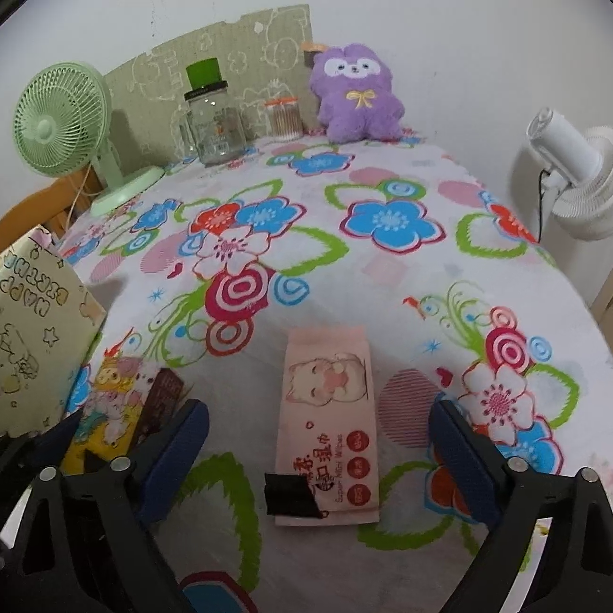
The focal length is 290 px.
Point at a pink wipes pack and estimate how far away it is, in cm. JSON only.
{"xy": [327, 418], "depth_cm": 11.2}
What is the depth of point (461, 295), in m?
0.15
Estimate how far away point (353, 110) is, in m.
0.34
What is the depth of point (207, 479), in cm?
10.8
